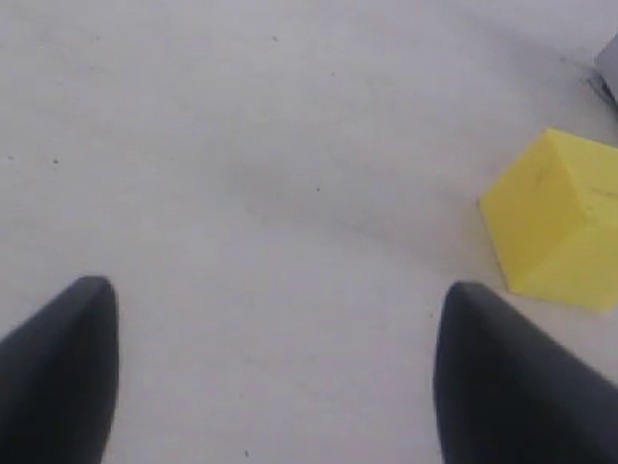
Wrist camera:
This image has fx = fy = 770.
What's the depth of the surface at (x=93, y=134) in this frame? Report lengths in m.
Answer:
0.337 m.
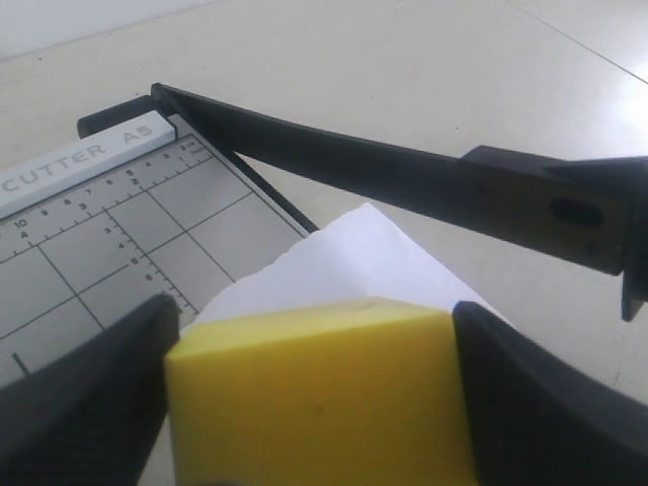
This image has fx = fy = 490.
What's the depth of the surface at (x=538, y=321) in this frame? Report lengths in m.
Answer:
0.267 m.
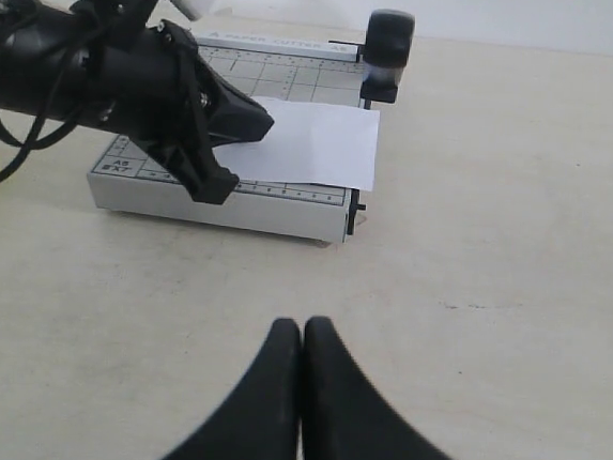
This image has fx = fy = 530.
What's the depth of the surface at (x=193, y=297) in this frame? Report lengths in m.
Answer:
0.331 m.
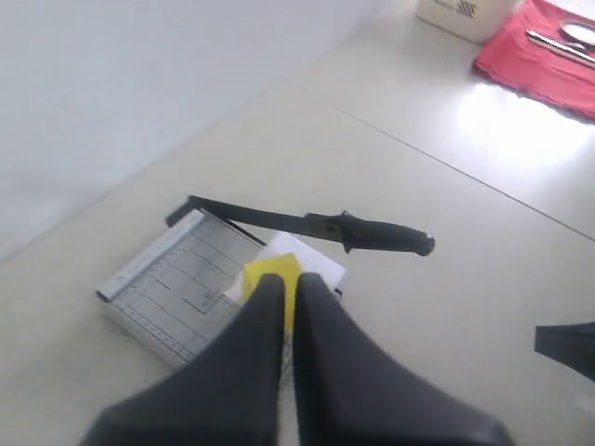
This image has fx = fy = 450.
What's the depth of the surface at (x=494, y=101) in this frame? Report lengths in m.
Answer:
0.983 m.
